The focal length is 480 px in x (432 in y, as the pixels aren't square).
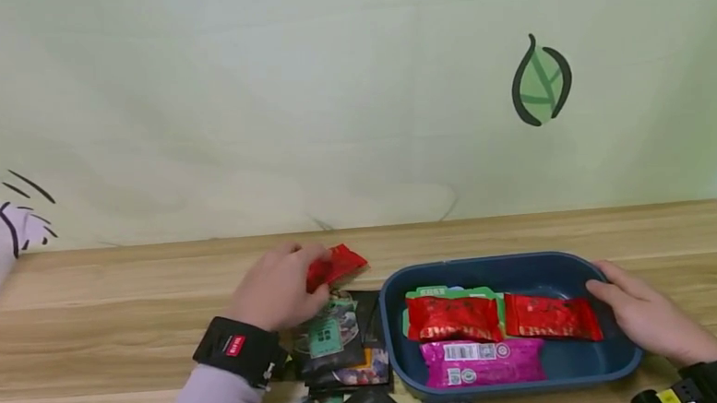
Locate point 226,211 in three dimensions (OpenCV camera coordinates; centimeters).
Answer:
(-17.6, 1.6, 63.1)

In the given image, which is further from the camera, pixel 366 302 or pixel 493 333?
pixel 366 302

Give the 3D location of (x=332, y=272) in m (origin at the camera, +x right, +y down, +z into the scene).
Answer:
(-0.033, 0.102, 0.604)

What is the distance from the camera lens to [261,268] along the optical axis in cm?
51.4

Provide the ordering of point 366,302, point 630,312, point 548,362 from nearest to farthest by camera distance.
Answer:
point 630,312
point 548,362
point 366,302

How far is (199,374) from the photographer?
1.411 feet

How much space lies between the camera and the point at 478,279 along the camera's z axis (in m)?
0.557

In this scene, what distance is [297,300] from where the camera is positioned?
0.503 meters

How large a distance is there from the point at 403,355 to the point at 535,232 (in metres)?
0.269

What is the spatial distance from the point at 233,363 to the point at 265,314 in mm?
61

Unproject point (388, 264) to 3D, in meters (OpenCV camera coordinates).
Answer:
(0.039, 0.091, 0.616)

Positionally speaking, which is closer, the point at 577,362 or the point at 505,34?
the point at 505,34

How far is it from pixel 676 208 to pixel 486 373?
0.411 meters

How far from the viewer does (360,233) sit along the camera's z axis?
0.681 meters

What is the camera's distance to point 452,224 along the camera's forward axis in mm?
684

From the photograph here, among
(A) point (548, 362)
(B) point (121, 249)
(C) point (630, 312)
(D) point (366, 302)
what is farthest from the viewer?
(B) point (121, 249)

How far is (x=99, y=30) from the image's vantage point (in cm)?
41.8

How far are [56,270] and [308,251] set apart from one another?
39.5 cm

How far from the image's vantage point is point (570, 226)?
0.660 meters

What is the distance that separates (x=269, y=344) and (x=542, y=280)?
12.49 inches

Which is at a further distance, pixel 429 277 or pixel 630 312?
pixel 429 277

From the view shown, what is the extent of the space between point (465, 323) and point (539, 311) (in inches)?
4.27

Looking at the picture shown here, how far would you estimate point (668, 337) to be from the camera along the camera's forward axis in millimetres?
424
